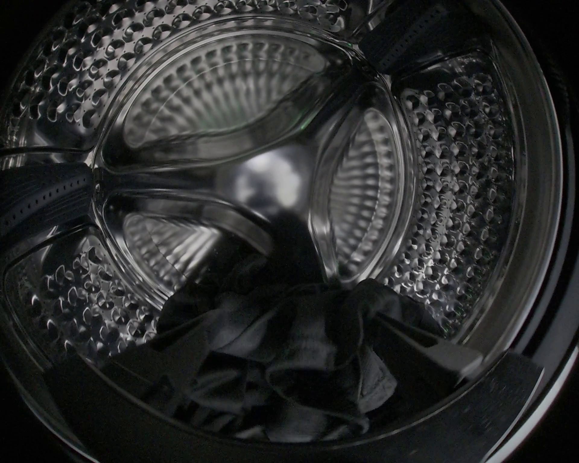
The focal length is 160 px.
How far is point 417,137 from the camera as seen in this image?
179 mm

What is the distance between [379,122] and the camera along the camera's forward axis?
19.4 cm

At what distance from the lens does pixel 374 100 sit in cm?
16.6

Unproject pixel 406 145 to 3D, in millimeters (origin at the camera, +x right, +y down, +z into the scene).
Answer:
(197, -143, 203)

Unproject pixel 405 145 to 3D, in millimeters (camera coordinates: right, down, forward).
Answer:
(196, -144, 203)

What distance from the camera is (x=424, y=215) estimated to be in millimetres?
207

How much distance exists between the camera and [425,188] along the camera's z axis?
199 mm

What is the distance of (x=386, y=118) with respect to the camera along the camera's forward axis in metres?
0.19

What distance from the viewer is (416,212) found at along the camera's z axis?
0.22m

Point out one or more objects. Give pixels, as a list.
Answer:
- drum (260,182)

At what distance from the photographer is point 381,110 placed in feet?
0.59
